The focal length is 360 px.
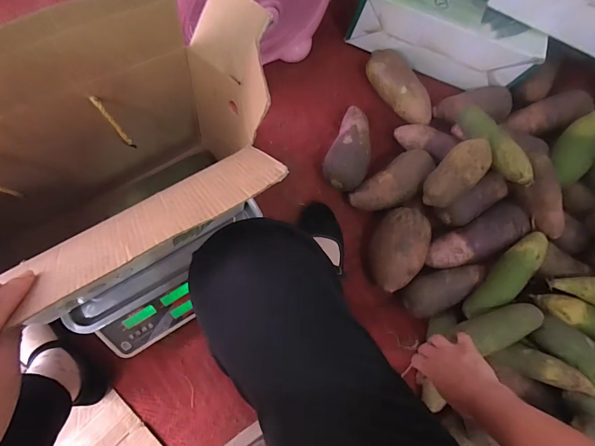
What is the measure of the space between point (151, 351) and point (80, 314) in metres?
0.152

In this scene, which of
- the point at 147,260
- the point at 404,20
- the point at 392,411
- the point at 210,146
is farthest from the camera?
the point at 404,20

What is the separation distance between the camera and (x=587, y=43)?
72.3 cm

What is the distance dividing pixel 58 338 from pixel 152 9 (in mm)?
564

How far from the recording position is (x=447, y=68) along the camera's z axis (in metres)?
0.778

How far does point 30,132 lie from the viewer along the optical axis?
0.370 m

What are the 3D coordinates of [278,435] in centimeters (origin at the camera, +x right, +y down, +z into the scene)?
(-1.9, 20.0, 34.1)

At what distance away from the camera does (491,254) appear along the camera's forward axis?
700 millimetres

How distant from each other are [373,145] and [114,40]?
56.5cm

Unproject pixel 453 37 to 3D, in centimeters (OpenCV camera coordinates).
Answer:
(28.8, -34.7, 70.5)

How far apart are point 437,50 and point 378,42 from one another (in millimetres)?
117

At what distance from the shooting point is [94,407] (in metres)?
0.632

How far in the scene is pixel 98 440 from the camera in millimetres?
622

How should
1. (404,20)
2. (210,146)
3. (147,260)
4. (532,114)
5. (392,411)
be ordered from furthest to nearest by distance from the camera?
(532,114) → (404,20) → (210,146) → (147,260) → (392,411)

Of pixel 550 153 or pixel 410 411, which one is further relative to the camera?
pixel 550 153

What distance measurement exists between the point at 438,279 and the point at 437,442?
1.142ft

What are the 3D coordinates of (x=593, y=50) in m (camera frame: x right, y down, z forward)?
(0.556, -0.328, 0.734)

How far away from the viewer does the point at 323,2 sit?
0.682 m

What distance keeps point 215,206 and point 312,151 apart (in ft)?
1.634

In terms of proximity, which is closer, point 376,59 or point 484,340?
point 484,340

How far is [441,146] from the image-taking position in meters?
0.734

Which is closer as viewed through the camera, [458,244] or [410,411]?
[410,411]

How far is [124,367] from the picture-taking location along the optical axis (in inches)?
25.34
